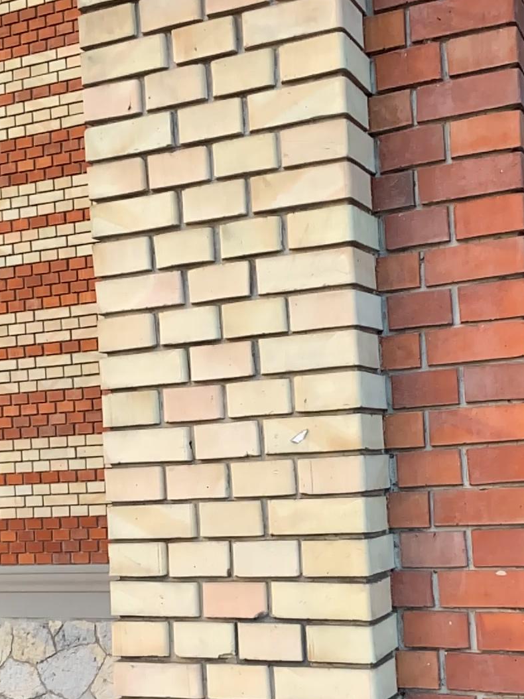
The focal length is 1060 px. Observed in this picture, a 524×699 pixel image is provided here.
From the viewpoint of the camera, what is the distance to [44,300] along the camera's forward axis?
2028 mm

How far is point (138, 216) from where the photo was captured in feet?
6.32

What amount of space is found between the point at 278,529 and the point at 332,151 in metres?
0.64

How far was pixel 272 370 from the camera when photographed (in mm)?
1796

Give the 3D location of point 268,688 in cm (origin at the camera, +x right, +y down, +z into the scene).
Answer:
(1, 57, 176)

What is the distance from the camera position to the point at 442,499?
1.78 meters

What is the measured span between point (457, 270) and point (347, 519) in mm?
461

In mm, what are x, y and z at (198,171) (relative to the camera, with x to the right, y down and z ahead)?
(-111, -311, 1882)

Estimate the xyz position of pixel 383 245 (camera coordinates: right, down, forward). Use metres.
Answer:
(0.21, -0.18, 1.87)

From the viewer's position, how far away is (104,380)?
6.36 ft

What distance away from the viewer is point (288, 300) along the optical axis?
1.79 metres

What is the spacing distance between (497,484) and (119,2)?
1.10 meters

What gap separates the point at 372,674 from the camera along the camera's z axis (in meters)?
1.70

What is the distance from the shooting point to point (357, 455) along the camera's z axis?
1781mm

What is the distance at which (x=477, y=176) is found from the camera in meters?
1.81

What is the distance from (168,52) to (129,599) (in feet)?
3.21
